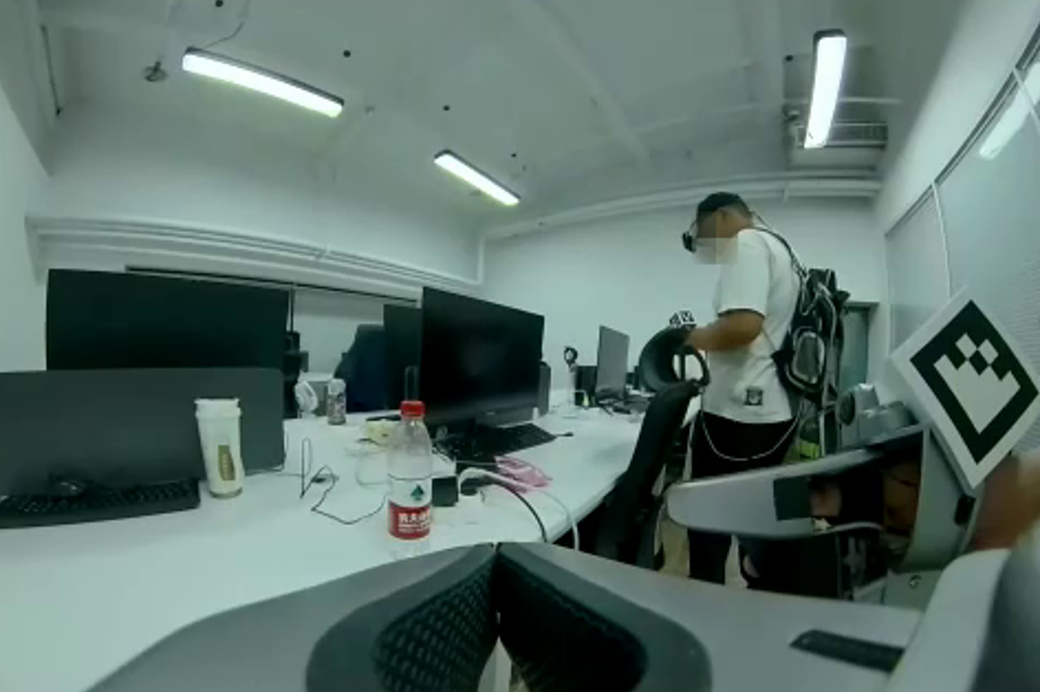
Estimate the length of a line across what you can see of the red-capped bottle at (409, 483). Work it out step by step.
Real size ≈ 20.5 cm
Edge pixels: (409, 397), (409, 541)
Apparent size = 541 - 397 = 144 px
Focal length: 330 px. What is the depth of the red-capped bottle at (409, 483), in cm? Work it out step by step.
Distance = focal length · real size / apparent size = 330 · 20.5 / 144 = 47.0 cm
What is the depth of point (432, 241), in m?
4.053
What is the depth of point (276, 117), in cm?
220.0
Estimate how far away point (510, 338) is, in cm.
112.3
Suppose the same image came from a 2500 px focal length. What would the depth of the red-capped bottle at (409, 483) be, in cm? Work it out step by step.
Distance = focal length · real size / apparent size = 2500 · 20.5 / 144 = 355.9 cm
